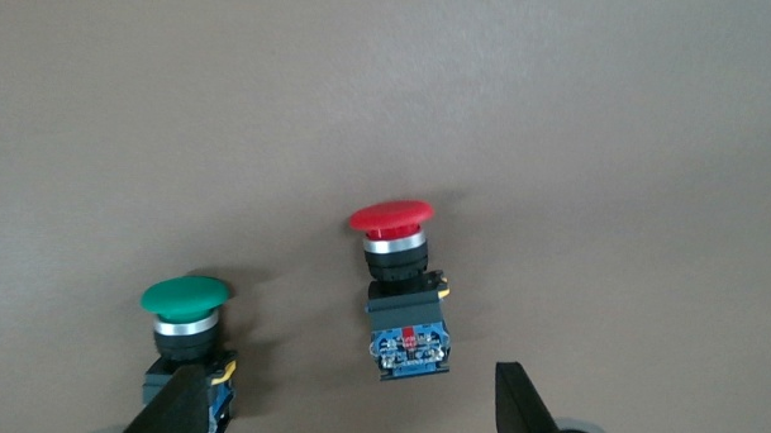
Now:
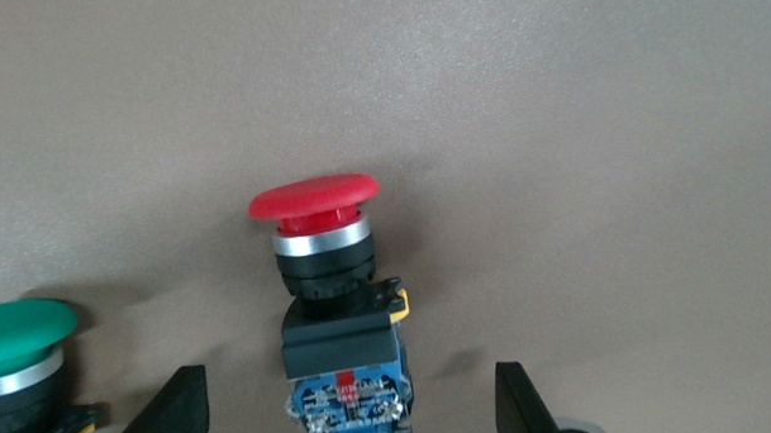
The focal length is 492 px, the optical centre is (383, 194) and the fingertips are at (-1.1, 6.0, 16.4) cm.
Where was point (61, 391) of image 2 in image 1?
[218, 337]
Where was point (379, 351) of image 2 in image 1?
[429, 316]
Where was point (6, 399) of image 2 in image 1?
[190, 338]
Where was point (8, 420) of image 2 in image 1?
[192, 351]
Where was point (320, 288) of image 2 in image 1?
[395, 273]
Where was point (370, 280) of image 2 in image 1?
[424, 270]
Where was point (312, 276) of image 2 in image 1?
[388, 266]
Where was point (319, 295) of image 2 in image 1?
[394, 278]
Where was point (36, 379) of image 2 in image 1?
[205, 327]
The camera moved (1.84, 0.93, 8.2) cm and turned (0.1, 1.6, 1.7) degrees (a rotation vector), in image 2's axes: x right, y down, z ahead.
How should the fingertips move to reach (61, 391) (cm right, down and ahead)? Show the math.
Match in image 1: (218, 337)
Lens distortion: small
Without the rotation = (218, 337) rotated by (-0.1, -1.6, -1.7) degrees = (207, 344)
Shift in x = 207 - 61 = 146 px
Pixels from centre = 207 - 383 = -176 px
Depth = (focal length * move right - pixels from centre * move ahead) / shift = (492 * 1.84 - (-176) * 8.2) / 146 = (905.28 - (-1443.2)) / 146 = 2348.48 / 146 = 16.1 cm
Right of the camera ≈ -10.7 cm
Down from the camera ≈ 6.5 cm
From the fingertips = (right, down, depth) - fingertips = (-10.7, 6.5, 16.1) - (-1.1, 6.0, 16.4) = (-9.6, 0.5, -0.3) cm
Between the fingers? no
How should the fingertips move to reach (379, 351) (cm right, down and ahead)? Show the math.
Match in image 1: (429, 316)
Lens distortion: small
Without the rotation = (429, 316) rotated by (-0.1, -1.6, -1.7) degrees = (419, 315)
Shift in x = 419 - 379 = 40 px
Pixels from centre = 419 - 383 = 36 px
Depth = (focal length * move right - pixels from centre * move ahead) / shift = (492 * 1.84 - 36 * 8.2) / 40 = (905.28 - 295.2) / 40 = 610.08 / 40 = 15.3 cm
Right of the camera = (x - centre x) * depth / focal length = (379 - 383) * 15.3 / 492 = -0.1 cm
Down from the camera = (y - centre y) * depth / focal length = (351 - 194) * 15.3 / 492 = 4.9 cm
From the fingertips = (right, down, depth) - fingertips = (-0.1, 4.9, 15.3) - (-1.1, 6.0, 16.4) = (1.0, -1.1, -1.1) cm
Between the fingers? maybe
